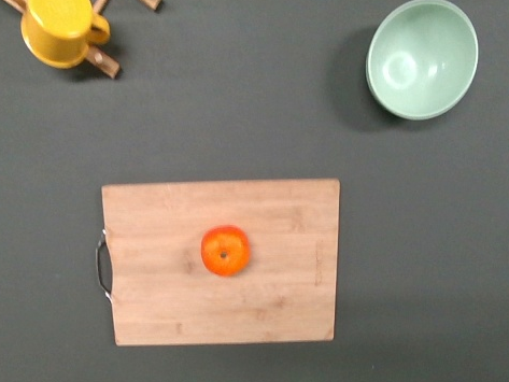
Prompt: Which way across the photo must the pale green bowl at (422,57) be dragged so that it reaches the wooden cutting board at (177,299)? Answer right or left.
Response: Left

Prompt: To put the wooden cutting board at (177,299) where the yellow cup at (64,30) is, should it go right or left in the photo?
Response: Left

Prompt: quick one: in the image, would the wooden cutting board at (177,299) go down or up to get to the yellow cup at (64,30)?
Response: Up

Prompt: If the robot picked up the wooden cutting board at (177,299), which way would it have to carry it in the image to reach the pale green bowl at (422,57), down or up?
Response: Up

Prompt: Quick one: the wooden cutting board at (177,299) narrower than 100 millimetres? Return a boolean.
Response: False

